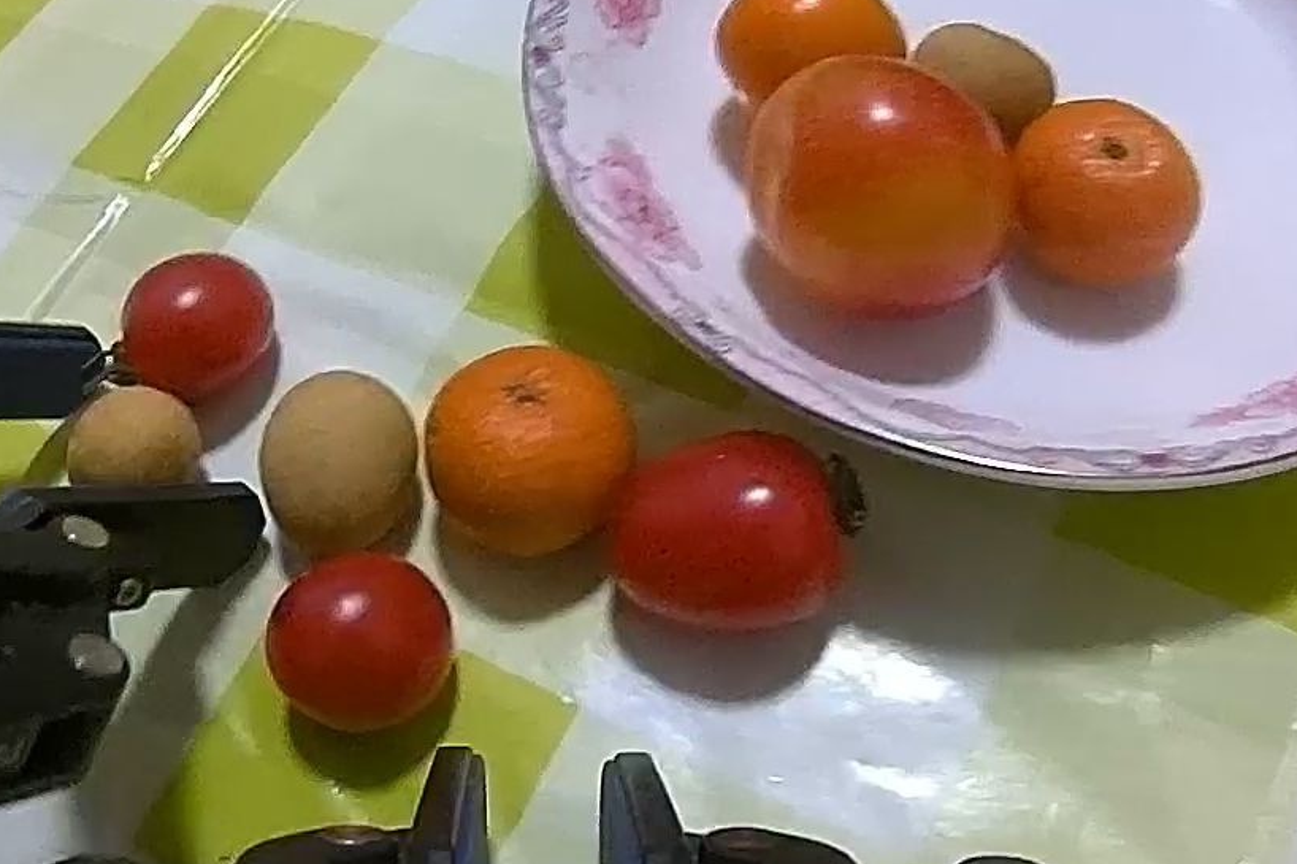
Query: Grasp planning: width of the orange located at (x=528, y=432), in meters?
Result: My estimate is 0.032 meters.
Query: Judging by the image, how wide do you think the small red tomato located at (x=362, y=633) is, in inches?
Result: I'd estimate 1.2 inches.
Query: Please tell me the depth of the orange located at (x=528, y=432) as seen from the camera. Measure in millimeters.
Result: The orange located at (x=528, y=432) sits about 180 millimeters away.
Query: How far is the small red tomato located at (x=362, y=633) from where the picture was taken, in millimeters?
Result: The small red tomato located at (x=362, y=633) sits about 175 millimeters away.
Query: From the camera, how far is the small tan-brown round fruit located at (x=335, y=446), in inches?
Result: I'd say 7.5 inches.
